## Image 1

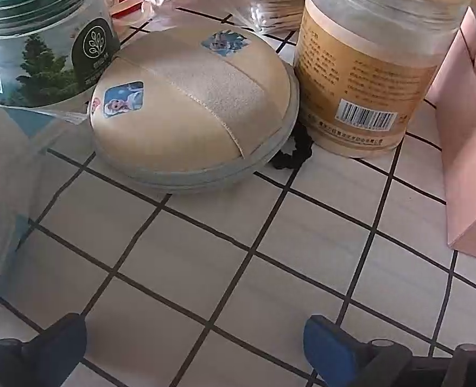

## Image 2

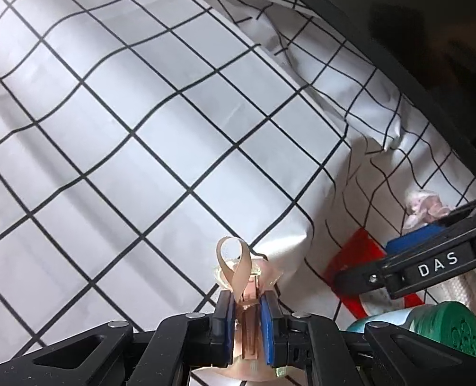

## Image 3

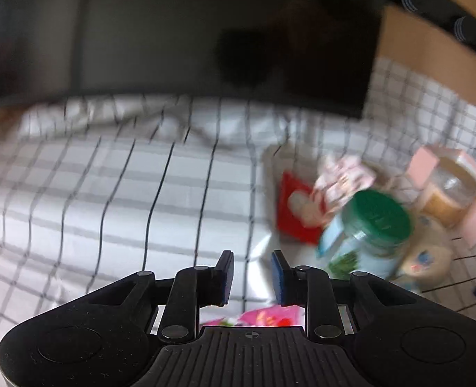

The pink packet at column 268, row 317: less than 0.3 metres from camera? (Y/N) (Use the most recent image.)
Y.
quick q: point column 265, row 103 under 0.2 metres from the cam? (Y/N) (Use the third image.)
N.
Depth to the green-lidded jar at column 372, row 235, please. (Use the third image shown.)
The green-lidded jar at column 372, row 235 sits about 0.191 metres away.
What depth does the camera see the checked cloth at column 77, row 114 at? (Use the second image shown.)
Around 0.180 metres.
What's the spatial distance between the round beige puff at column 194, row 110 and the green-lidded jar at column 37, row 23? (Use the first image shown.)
I'd say 0.087 metres.
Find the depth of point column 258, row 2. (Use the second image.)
Roughly 0.334 metres.
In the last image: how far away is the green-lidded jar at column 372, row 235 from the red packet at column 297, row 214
About 0.111 metres, straight-line.
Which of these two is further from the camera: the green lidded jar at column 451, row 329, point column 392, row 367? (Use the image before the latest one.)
It's the green lidded jar at column 451, row 329.
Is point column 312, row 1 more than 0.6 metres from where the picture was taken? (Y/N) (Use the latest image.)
N.
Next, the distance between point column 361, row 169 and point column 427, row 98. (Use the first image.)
About 0.091 metres.
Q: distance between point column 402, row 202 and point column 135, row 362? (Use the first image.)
0.148 metres or so.
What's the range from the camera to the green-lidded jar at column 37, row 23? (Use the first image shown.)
Approximately 0.161 metres.
